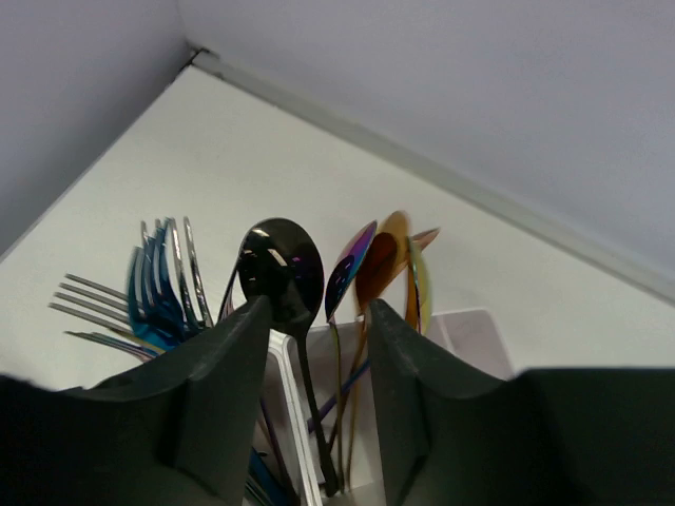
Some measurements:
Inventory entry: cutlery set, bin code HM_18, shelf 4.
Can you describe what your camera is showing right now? My dark gripper fingers are in front of a light-coloured divided holder of colourful metallic forks and spoons, on a white surface with pale walls behind.
Tell me the distance from the viewpoint to the surface at [575, 143]. Tell me briefly. Its depth is about 333 mm.
What is the distance between the camera and the surface at [66, 24]? Tell me briefly. 331 mm or so.
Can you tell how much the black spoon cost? No, I can't tell its price from the picture.
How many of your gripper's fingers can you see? I can see two gripper fingers.
is the surface at [470, 154] nearer to camera compared to the black spoon located at [280, 263]
Reply YES or NO. NO.
please estimate depth for the surface at [599, 215]
Tell me briefly. It's 379 mm away.
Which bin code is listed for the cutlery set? HM_18
